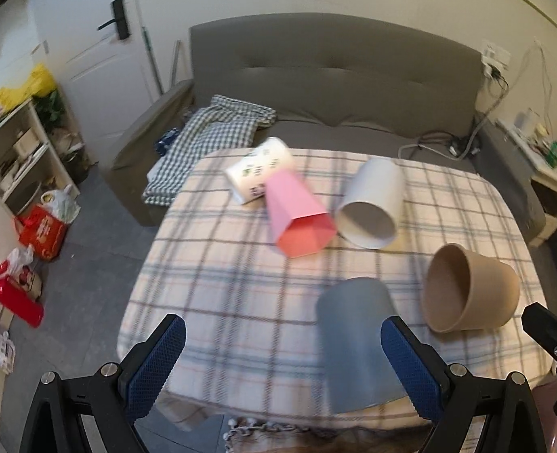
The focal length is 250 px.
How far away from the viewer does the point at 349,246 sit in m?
0.280

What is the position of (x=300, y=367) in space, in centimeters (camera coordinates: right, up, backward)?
(2.0, -12.6, -19.6)

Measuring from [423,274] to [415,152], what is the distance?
0.663 meters

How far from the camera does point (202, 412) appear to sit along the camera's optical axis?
0.789 feet

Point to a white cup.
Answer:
(373, 210)

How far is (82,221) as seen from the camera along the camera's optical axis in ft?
3.616

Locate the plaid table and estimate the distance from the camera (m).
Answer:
[231, 279], 0.261 m

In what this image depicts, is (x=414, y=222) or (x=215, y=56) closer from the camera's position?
(x=414, y=222)

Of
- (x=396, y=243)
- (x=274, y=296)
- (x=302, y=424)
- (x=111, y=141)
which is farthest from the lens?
(x=111, y=141)

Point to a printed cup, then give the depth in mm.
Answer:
(259, 169), 300 mm

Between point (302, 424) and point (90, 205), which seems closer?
point (302, 424)

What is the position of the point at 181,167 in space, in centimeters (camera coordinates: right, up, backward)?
(-30.0, 18.6, -71.5)

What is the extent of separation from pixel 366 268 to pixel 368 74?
0.793 metres

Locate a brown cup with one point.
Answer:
(469,289)

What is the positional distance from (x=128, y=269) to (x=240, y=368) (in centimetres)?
89.0

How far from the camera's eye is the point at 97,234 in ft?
3.337

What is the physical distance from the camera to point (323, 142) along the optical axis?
794 mm

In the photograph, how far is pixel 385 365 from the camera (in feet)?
0.442

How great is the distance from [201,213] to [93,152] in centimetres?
175.6

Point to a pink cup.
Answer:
[298, 220]

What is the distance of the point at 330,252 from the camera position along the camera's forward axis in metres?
0.277

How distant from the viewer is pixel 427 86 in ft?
2.252

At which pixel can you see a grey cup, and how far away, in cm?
(354, 341), 15.6 cm
